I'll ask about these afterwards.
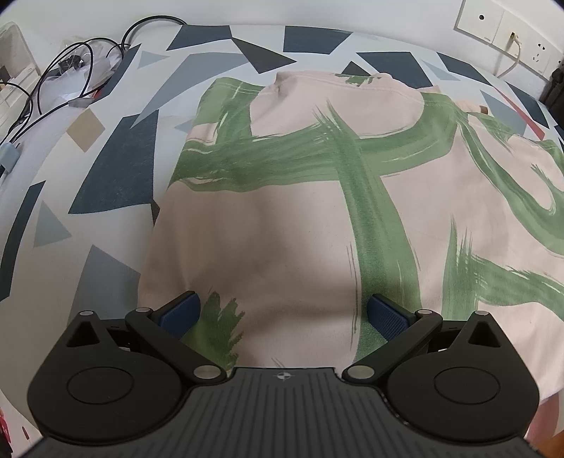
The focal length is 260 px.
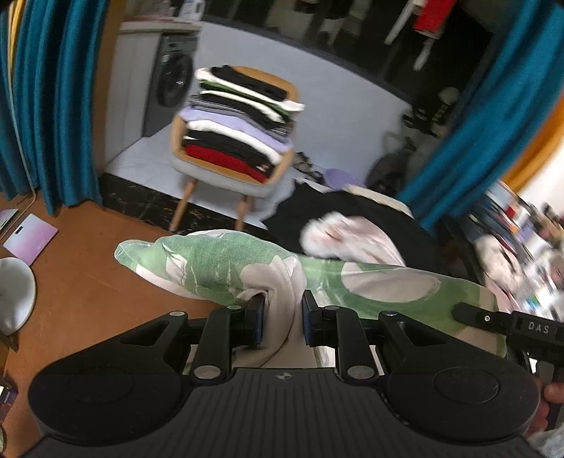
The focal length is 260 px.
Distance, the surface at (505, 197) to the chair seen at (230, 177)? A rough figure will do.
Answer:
135 cm
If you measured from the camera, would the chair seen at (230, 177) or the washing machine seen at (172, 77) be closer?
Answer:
The chair
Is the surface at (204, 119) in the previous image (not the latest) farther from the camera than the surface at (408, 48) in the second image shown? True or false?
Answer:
False
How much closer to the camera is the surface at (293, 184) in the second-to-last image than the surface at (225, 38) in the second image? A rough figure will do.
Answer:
151 cm
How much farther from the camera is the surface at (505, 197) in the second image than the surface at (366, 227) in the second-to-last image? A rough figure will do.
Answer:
79 cm
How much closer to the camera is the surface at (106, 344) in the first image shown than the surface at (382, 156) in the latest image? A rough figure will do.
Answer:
219 cm
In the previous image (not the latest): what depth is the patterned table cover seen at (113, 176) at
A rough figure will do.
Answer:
21 cm
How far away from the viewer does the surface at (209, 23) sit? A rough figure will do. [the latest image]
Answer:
158 cm
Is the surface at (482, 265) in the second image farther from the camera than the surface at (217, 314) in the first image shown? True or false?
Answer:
True
